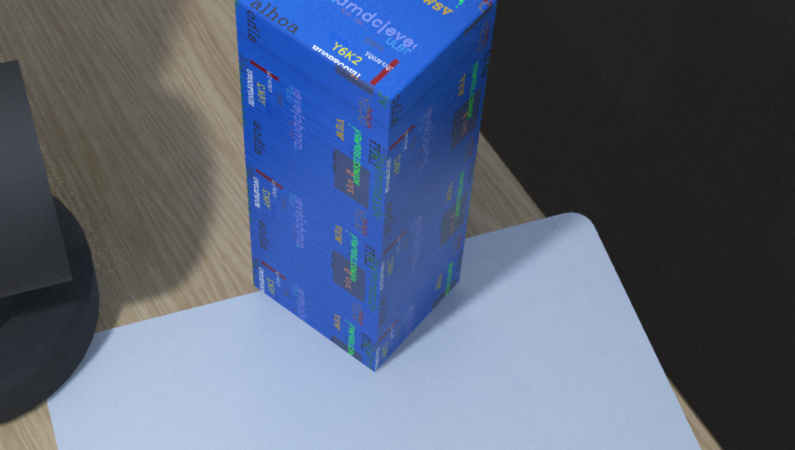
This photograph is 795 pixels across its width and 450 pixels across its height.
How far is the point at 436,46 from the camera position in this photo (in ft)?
1.971

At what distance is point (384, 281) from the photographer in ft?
2.279

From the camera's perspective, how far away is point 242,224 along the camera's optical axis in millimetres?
803

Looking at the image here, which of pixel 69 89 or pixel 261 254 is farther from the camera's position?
pixel 69 89

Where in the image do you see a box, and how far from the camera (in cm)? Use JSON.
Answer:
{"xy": [361, 157], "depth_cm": 62.7}

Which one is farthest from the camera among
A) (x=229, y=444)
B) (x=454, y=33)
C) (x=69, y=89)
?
(x=69, y=89)

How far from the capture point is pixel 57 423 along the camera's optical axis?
2.414 ft

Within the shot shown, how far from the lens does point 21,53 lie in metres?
0.861

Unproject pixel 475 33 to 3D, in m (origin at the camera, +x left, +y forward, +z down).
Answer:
(-0.031, 0.619, -0.075)

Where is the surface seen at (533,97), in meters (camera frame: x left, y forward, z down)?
(-0.121, 1.397, -0.113)

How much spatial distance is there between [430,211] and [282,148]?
7.4cm

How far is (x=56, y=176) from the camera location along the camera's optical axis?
2.676ft

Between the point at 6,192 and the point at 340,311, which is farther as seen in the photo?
the point at 340,311

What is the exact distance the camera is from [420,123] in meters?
0.623

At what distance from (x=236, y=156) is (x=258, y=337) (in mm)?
111

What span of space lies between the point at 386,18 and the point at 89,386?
0.830 feet

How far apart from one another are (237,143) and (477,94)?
210mm

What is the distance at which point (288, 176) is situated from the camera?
680 millimetres
